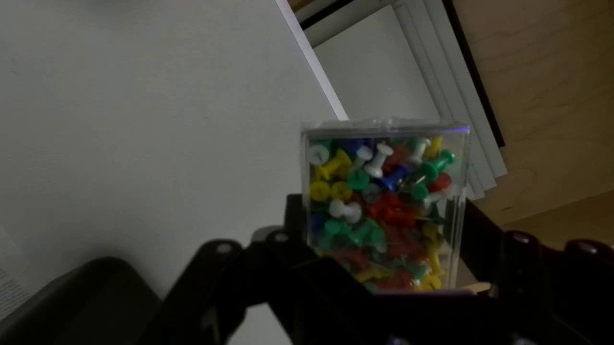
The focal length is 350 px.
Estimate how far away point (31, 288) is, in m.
0.362
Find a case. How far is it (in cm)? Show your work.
Position in the image: (384, 166)
Edges: (303, 203), (464, 208)
Span in the image = sqrt((464 - 303)^2 + (208 - 203)^2) = 161 px
True span: about 6.8 cm
Depth = focal length * true span / span in the image = 350 * 6.8 / 161 = 14.8 cm
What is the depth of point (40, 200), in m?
0.319
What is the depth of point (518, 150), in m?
0.397
